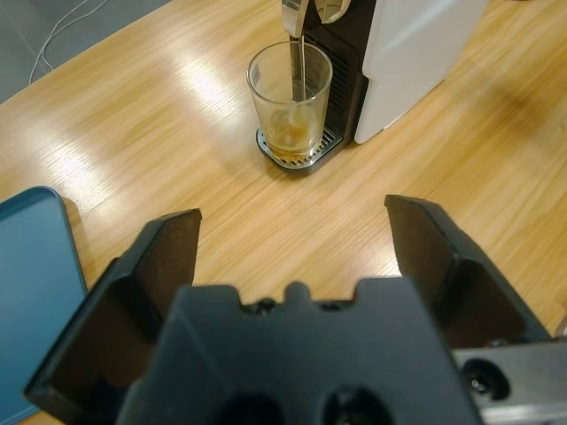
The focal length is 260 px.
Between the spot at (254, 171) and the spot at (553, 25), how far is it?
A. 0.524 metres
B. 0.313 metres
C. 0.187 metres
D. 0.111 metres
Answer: A
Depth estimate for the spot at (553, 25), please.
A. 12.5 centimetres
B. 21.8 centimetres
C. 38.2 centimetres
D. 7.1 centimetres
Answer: C
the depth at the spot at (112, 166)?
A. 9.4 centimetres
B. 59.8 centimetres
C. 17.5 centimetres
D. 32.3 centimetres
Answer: D
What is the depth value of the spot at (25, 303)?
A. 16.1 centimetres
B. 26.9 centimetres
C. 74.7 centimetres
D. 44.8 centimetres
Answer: B
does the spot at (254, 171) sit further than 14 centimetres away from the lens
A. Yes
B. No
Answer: A
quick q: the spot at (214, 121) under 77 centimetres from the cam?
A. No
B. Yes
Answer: B
